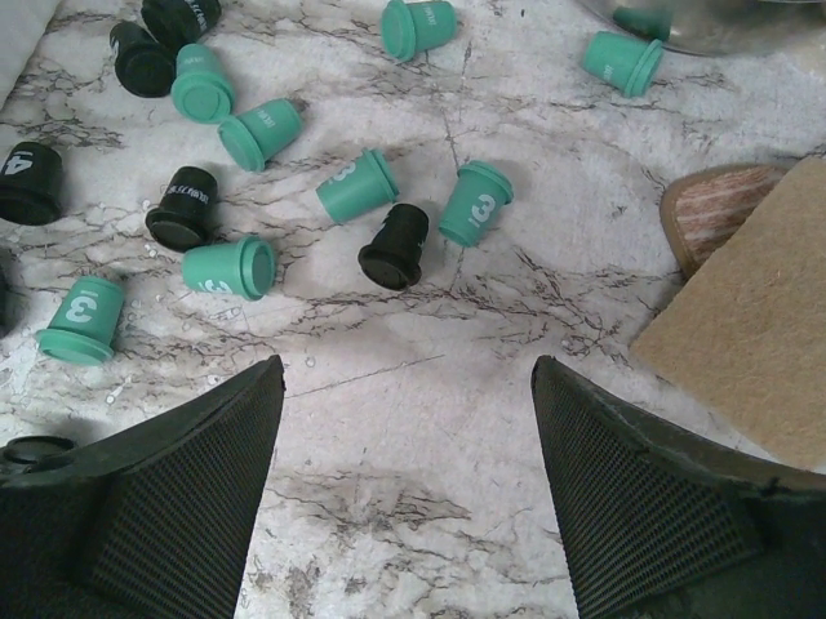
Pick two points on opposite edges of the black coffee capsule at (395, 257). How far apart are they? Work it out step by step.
Actual size ≈ 4.8 cm
Opposite edges: (377, 282), (427, 215)
Size in the image = √((427 - 377)² + (282 - 215)²) = 84 px
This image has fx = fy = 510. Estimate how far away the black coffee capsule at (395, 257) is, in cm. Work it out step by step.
Distance = focal length × actual size / size in the image = 510 × 4.8 / 84 = 29.1 cm
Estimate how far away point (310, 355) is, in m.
0.288
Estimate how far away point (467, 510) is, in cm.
26.8
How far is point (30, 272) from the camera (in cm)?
29.7
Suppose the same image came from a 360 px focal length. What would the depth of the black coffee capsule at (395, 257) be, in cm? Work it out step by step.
Distance = focal length × actual size / size in the image = 360 × 4.8 / 84 = 20.6 cm
